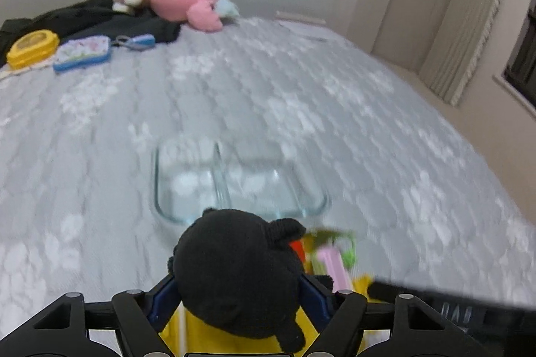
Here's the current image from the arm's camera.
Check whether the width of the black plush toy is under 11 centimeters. Yes
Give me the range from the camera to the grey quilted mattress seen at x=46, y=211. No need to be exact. 29 centimeters
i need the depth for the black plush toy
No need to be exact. 12 centimeters
